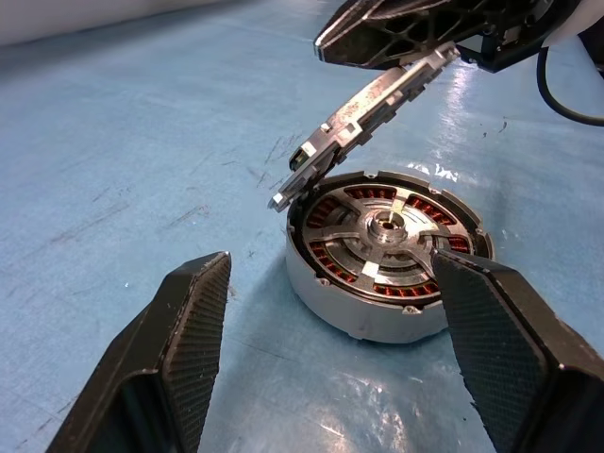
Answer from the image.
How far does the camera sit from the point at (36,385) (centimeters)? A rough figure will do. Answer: 14cm
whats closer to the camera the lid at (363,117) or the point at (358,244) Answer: the lid at (363,117)
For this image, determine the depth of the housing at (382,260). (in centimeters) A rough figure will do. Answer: 16cm
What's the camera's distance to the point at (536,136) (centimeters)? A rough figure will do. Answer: 33cm
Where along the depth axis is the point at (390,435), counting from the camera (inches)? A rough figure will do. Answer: 5in
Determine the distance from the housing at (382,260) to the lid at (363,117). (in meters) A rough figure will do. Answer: 0.06m
